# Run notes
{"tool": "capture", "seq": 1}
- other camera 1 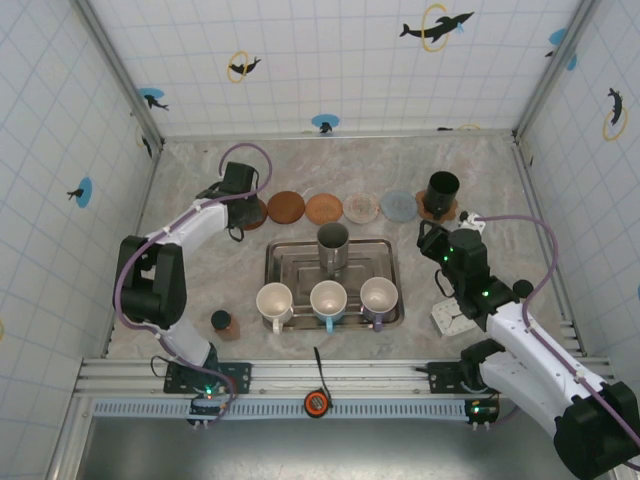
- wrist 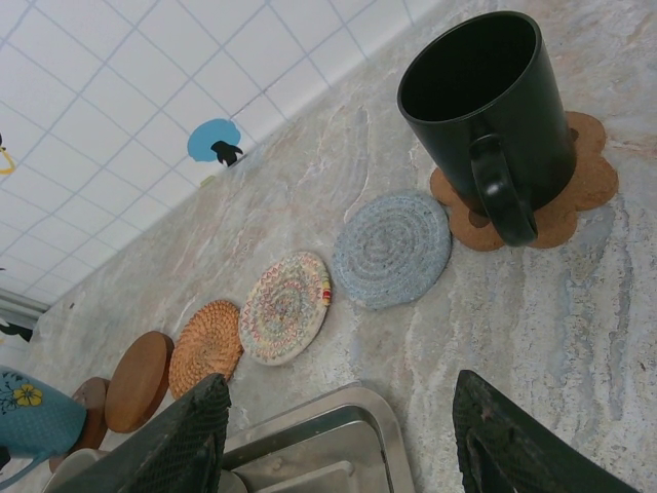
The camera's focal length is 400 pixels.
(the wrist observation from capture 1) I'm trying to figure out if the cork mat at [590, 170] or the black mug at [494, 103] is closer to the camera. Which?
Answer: The black mug
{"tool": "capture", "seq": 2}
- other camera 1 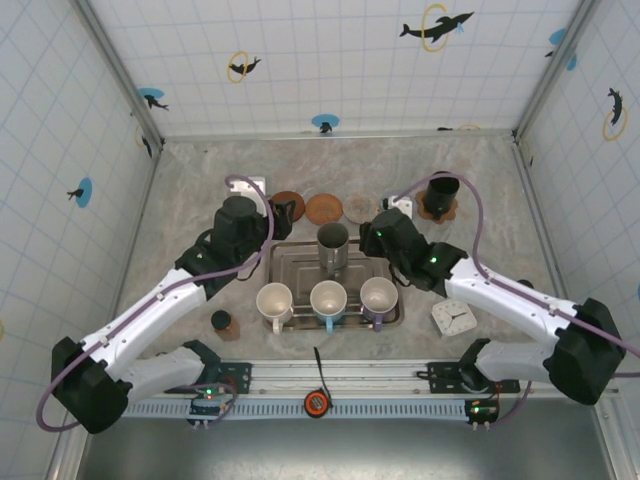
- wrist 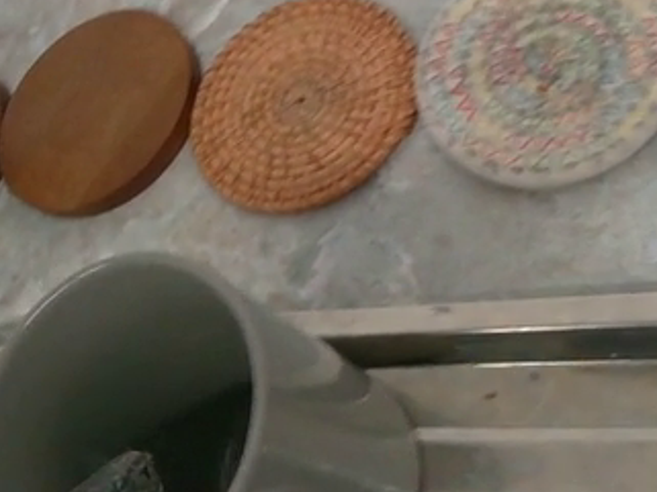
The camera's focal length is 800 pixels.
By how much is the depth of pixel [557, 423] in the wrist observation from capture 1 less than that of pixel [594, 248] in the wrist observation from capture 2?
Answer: 2.7 inches
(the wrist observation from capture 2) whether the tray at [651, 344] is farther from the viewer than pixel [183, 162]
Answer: No
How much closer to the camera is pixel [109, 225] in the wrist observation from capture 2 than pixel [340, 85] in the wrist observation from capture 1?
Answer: 5.2 inches
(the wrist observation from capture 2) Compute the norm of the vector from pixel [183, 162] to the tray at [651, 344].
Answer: ~8.5 inches
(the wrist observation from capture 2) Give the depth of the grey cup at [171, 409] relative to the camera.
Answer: ~9.9 inches
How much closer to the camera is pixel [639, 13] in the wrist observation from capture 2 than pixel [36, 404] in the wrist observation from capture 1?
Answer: 4.9 inches
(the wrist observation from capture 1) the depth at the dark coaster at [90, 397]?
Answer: ~18.9 inches
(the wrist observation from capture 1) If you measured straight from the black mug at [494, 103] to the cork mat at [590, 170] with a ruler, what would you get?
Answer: ~4.1 inches
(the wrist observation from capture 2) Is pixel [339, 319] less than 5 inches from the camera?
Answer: No
